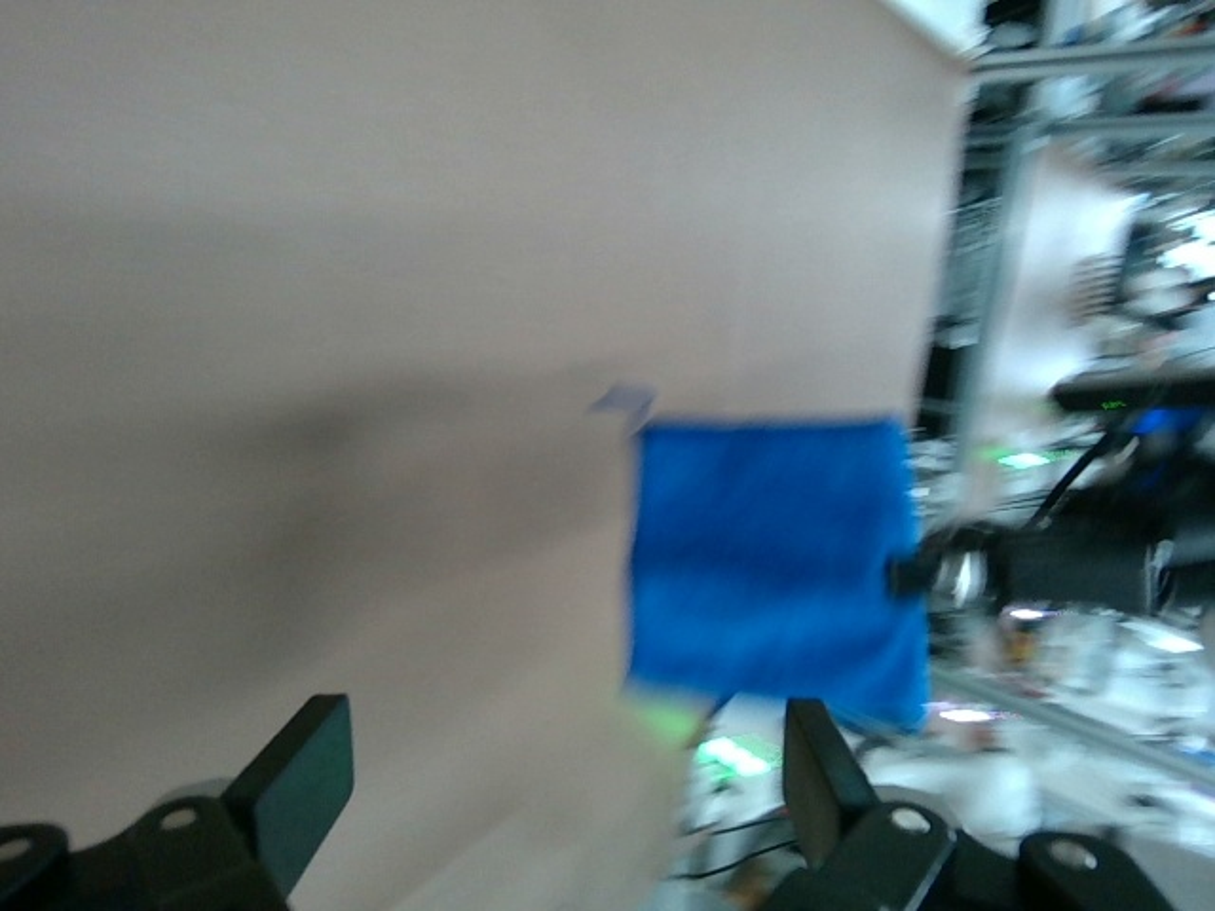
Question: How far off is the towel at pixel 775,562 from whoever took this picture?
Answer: That's 14.7in.

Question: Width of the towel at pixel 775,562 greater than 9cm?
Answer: yes

